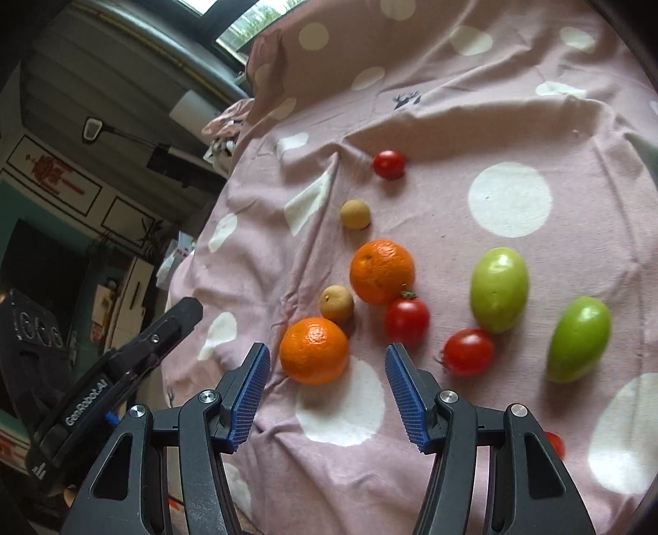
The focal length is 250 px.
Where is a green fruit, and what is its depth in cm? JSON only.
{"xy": [499, 281], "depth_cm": 10.4}
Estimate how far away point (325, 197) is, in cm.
21.6
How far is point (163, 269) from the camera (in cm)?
83.5
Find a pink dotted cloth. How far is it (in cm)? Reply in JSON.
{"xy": [506, 106], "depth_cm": 13.4}
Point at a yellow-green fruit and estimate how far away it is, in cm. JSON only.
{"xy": [355, 212], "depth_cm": 20.3}
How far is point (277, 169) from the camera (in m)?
0.355
